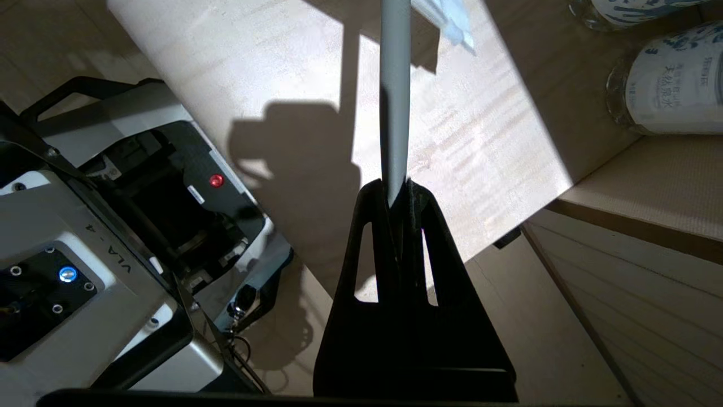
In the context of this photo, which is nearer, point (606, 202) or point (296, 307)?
point (606, 202)

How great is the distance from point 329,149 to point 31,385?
0.732ft

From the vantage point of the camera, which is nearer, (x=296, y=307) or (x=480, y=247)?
(x=480, y=247)

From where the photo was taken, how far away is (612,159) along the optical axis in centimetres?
28.7

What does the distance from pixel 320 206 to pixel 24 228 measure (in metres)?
0.238

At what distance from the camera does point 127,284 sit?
13.73 inches

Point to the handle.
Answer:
(393,101)

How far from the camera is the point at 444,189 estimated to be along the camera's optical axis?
0.879 ft

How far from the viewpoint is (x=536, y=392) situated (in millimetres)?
1217

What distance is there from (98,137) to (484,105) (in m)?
0.730

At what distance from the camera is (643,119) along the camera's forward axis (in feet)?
0.824

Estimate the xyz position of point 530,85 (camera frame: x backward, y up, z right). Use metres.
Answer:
(-0.265, 0.085, 0.120)

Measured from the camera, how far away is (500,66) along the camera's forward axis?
0.850 ft

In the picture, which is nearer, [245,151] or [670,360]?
[245,151]

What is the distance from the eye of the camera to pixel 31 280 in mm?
368

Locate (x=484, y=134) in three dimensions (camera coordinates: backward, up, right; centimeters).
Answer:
(-26.6, 4.9, 8.7)

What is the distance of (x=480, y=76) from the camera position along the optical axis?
258 mm

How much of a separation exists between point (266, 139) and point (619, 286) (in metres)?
0.904
